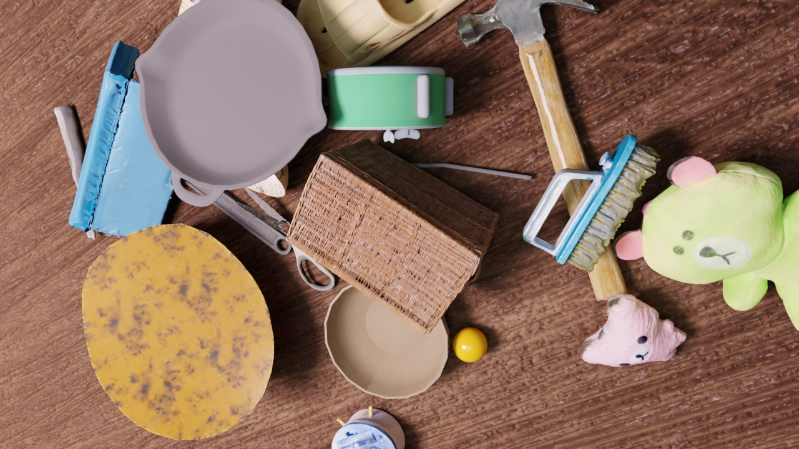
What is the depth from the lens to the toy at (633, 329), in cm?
60.1
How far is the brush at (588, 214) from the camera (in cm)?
55.3
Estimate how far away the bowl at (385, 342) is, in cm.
68.8
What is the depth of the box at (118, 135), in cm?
72.1
